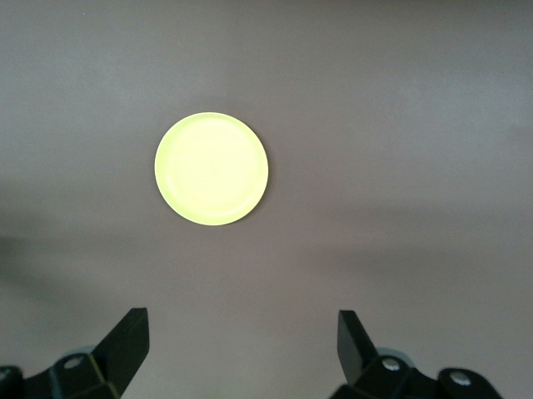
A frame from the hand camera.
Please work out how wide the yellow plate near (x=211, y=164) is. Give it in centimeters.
18.5 cm
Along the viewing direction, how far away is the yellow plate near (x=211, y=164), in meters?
0.535 m
